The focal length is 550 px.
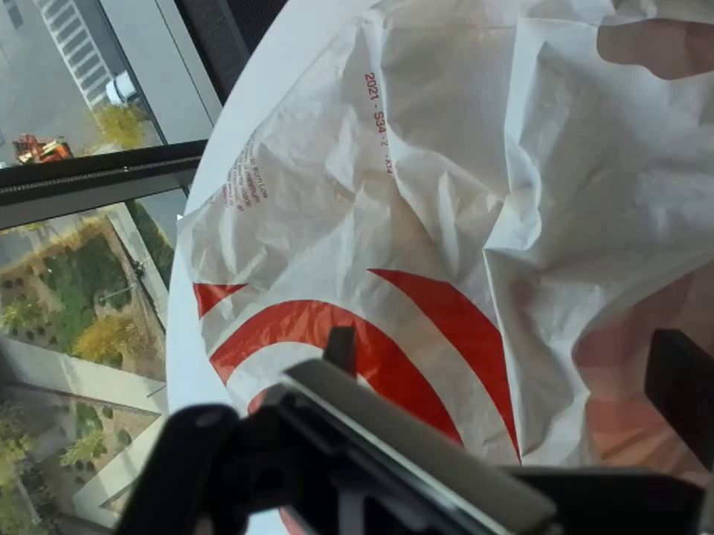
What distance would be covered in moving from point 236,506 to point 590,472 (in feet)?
0.216

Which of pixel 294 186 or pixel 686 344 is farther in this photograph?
pixel 294 186

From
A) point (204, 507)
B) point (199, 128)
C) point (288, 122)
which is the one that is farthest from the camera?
point (199, 128)

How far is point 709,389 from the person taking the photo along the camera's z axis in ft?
0.412

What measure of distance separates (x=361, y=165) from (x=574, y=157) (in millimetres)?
103

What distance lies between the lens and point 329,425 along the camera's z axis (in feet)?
0.334

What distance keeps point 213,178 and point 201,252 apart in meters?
0.113

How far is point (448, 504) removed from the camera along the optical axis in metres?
0.075

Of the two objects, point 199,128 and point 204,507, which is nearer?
point 204,507

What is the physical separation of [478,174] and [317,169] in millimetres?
86

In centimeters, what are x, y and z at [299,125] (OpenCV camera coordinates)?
(-2.9, -7.3, 28.6)

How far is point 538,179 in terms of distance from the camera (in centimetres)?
21.8

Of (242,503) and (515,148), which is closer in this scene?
(242,503)

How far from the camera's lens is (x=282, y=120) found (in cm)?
29.0

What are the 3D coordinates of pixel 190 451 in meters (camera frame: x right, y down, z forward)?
(-0.028, 0.031, 0.094)

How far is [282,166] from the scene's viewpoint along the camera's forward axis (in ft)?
0.964

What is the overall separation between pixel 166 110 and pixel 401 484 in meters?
1.529

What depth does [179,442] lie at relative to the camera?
97 mm

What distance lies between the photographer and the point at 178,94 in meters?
1.424

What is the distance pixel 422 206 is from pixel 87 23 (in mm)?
1562

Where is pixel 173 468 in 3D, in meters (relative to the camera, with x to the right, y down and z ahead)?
(-0.029, 0.032, 0.090)

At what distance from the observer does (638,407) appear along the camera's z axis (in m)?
0.254

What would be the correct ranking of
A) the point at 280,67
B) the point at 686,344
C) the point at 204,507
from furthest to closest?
1. the point at 280,67
2. the point at 686,344
3. the point at 204,507
